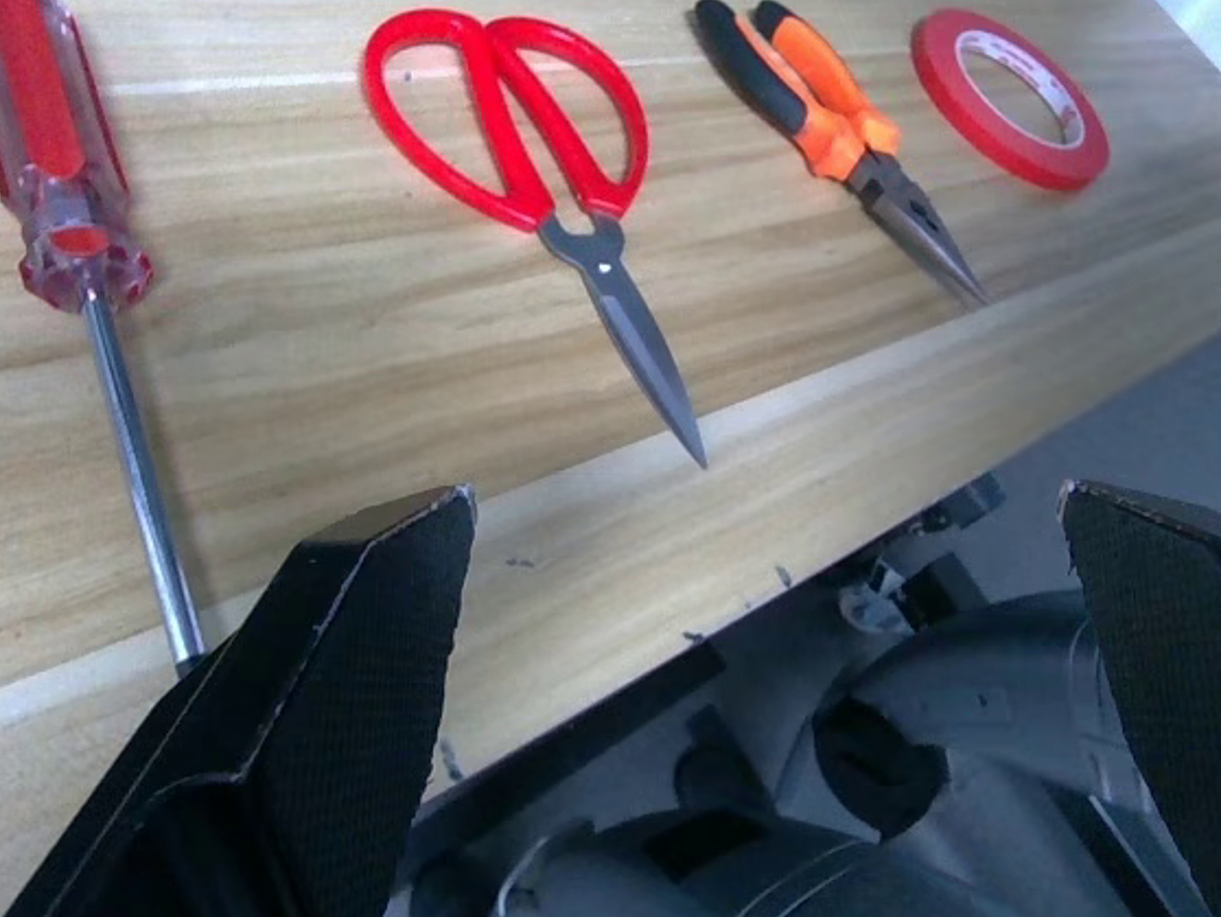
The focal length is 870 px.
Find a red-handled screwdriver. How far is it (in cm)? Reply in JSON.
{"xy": [62, 182], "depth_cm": 18.3}
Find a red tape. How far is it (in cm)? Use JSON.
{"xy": [950, 31], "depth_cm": 43.5}
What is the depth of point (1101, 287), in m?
0.39
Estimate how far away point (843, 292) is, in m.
0.31
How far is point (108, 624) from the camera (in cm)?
16.7
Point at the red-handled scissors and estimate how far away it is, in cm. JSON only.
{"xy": [489, 47], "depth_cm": 27.6}
